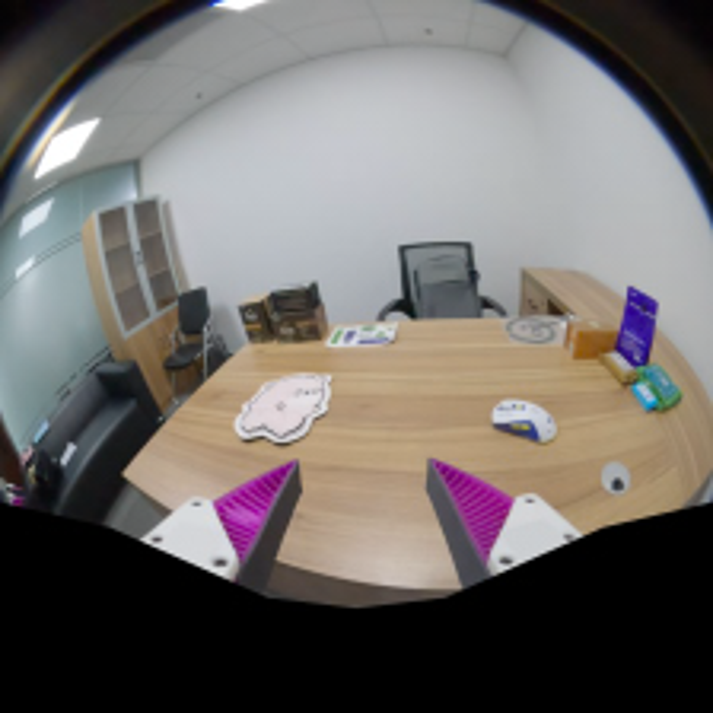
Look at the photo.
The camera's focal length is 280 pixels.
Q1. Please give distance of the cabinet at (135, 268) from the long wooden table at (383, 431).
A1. Around 239.7 cm.

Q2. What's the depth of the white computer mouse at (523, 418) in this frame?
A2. It's 37.8 cm away.

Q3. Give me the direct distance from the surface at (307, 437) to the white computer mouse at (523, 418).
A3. It's about 37.1 cm.

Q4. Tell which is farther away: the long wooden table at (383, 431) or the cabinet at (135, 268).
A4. The cabinet.

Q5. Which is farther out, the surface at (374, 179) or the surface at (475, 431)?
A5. The surface at (374, 179) lies farther out.

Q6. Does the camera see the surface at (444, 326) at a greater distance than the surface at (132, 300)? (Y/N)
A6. N.

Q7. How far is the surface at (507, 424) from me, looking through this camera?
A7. Maybe 39.1 cm.

